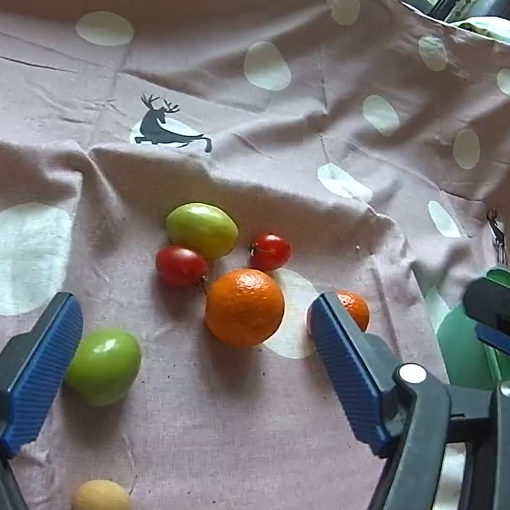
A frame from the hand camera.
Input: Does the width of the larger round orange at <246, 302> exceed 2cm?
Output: yes
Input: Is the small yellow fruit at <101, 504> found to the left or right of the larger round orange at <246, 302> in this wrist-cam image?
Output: left
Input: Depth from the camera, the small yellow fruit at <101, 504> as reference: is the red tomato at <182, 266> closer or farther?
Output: farther
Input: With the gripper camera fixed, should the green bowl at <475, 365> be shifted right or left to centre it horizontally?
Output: left
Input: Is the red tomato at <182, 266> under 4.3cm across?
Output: yes
